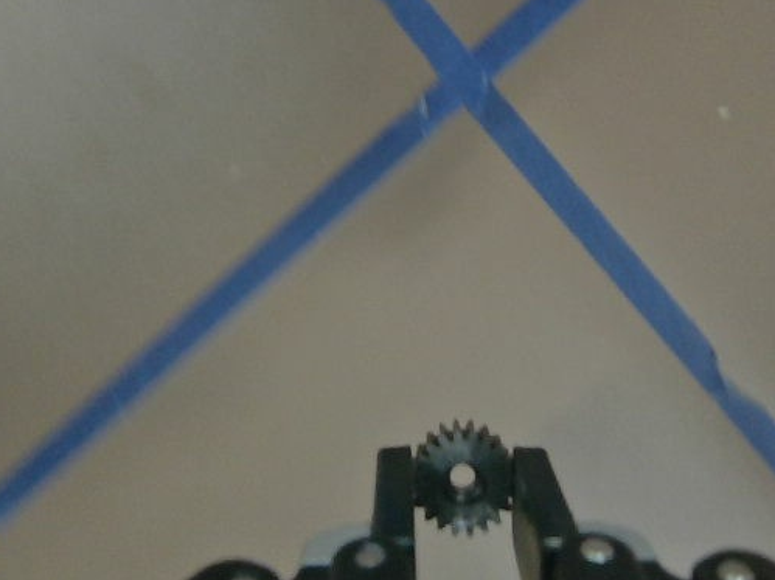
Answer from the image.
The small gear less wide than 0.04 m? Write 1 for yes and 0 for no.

1

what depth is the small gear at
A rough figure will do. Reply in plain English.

Approximately 0.15 m.

